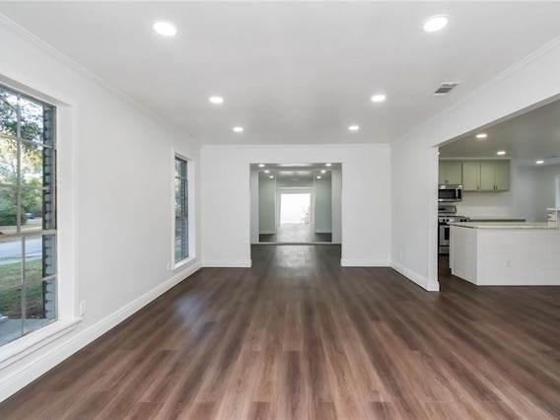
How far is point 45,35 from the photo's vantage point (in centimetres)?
210

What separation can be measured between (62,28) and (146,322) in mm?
2804

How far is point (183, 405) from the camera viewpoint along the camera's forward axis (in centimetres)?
185

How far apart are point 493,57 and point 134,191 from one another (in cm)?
396

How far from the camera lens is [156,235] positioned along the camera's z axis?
13.3ft

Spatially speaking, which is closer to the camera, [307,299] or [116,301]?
[116,301]

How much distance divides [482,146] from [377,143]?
2.27 m

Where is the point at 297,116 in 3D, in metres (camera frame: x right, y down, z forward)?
(0.25, -1.30, 3.82)

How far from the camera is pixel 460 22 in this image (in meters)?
1.79

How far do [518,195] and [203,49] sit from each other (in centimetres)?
913

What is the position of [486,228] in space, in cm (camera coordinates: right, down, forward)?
(334, 29, 429)

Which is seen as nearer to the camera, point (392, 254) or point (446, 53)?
point (446, 53)

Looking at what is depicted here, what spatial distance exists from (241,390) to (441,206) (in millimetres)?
7079

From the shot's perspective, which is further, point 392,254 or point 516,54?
point 392,254

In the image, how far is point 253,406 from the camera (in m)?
1.81

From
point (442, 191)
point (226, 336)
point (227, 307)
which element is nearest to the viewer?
point (226, 336)

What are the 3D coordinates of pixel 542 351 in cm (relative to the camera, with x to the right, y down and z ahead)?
(235, 126, 235)

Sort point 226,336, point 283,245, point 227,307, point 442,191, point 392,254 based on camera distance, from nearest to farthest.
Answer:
point 226,336, point 227,307, point 392,254, point 442,191, point 283,245

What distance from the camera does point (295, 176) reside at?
12027mm

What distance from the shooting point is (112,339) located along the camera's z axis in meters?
2.79

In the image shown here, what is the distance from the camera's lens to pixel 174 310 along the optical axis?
11.6 feet

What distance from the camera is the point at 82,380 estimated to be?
2.17 m

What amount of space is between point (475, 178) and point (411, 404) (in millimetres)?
7166
